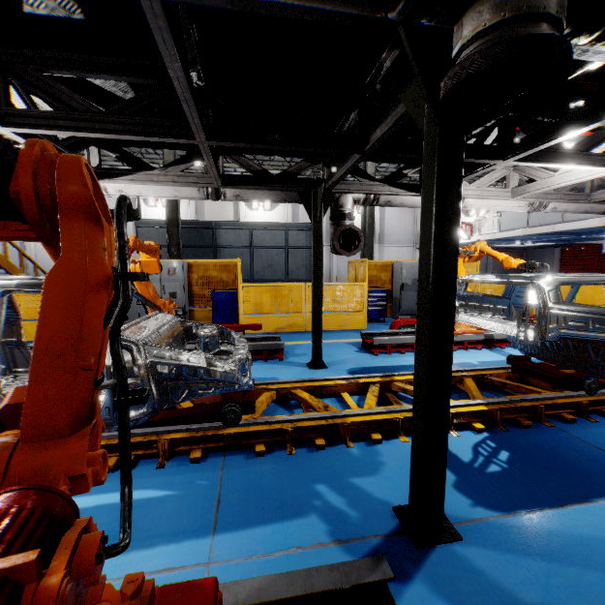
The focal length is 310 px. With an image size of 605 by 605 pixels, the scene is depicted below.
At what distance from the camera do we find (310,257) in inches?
715

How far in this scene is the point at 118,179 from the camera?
5253 millimetres

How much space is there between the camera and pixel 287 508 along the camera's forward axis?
2521mm

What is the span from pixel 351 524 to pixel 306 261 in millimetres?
16316

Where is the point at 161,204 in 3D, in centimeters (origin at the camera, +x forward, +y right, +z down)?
(2535, -1148, -795)

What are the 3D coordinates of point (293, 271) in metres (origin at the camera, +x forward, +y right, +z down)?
(18.10, -0.50, -1.81)

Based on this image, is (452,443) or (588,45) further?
(452,443)

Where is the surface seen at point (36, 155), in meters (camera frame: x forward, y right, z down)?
(1.12, -0.95, -0.52)

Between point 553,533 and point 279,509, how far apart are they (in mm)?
2057

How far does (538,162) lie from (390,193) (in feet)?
7.73

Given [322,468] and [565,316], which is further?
[565,316]

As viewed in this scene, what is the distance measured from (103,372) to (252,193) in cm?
499

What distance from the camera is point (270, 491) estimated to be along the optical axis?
8.92ft

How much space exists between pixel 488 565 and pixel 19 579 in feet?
8.30

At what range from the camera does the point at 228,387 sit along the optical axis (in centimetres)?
348

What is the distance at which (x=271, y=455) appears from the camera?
10.6 feet

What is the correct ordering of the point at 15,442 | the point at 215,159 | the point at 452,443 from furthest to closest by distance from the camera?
the point at 215,159
the point at 452,443
the point at 15,442

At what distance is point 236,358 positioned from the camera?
11.2ft

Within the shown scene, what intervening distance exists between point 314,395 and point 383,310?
7.15 metres

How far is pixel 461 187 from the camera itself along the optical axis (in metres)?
2.01

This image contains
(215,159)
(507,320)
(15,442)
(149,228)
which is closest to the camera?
(15,442)

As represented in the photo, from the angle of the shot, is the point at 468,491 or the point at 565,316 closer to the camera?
the point at 468,491

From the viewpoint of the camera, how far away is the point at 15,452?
3.82 ft
